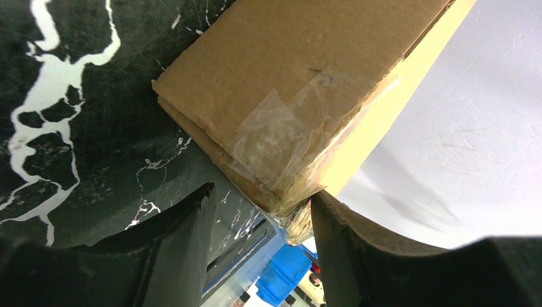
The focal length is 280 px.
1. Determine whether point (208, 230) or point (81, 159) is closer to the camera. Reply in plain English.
Between point (208, 230) and point (81, 159), the one closer to the camera is point (81, 159).
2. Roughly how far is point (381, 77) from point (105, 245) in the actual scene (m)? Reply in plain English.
Measured in 3D, the distance from point (381, 77) to point (105, 245) is 0.091 metres.
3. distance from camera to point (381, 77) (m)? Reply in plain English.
The camera sees point (381, 77) at a depth of 0.086 metres.
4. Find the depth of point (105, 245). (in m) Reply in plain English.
Seen from the camera, point (105, 245) lies at a depth of 0.068 metres.
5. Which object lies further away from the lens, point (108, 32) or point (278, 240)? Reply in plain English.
From the camera's viewpoint, the farther of point (108, 32) and point (278, 240) is point (278, 240).
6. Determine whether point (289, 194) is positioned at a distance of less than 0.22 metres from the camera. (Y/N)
Y
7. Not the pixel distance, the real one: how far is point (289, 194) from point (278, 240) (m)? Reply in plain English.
The distance from point (289, 194) to point (278, 240) is 0.683 metres.
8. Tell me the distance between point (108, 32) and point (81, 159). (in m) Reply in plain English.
As the crow flies, point (108, 32) to point (81, 159) is 0.044 metres.
